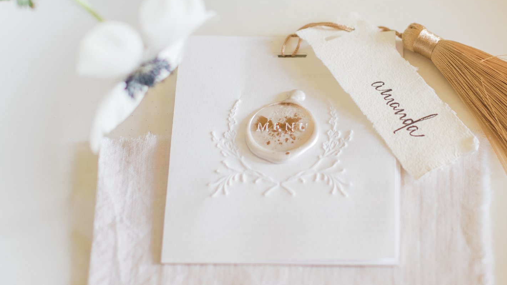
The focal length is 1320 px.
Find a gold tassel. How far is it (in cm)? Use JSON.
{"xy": [504, 98], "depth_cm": 52.2}
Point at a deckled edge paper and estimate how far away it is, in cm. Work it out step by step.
Position in the image: (392, 95)
Edge pixels: (328, 28), (454, 161)
Size in pixels = sqrt((454 - 328)^2 + (161 - 28)^2) = 183 px
Real size: about 7.3 cm
Distance = focal length * real size / size in pixels = 1320 * 7.3 / 183 = 52.7 cm
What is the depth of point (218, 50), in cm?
55.1
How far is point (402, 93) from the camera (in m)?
0.531
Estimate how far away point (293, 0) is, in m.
0.587
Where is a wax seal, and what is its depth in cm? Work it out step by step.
Position in the image: (282, 129)
Edge pixels: (251, 153), (307, 109)
Size in pixels = sqrt((307 - 251)^2 + (153 - 109)^2) = 71 px
Real size: about 2.8 cm
Distance = focal length * real size / size in pixels = 1320 * 2.8 / 71 = 52.1 cm
